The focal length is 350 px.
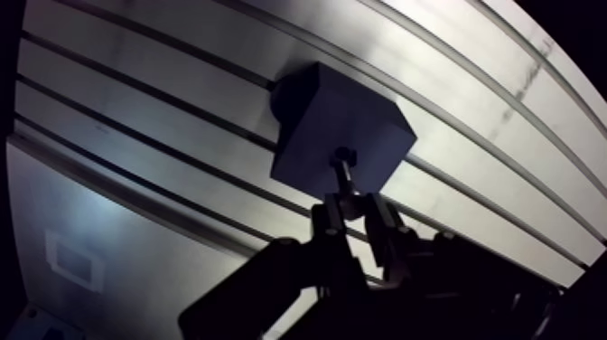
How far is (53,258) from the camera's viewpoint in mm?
402

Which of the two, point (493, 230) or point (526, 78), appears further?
point (493, 230)

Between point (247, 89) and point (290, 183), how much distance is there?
94mm

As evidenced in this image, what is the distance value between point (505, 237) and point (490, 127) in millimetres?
149

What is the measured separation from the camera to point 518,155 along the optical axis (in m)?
0.291

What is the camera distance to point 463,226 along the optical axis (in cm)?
33.8

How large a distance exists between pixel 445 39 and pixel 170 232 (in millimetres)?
324

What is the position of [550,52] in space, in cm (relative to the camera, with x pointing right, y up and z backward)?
(23.7, 11.0, -23.6)

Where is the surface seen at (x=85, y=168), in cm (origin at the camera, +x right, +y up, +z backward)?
(-22.7, 0.5, -33.5)

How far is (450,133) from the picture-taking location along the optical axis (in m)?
0.287

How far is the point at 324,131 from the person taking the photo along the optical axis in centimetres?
22.1

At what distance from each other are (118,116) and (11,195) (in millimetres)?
227

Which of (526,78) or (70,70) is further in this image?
(70,70)

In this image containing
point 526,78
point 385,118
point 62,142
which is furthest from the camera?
point 62,142

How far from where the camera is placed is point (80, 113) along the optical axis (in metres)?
0.301

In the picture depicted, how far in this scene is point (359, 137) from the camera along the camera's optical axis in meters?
0.221

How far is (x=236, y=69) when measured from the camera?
27.8cm
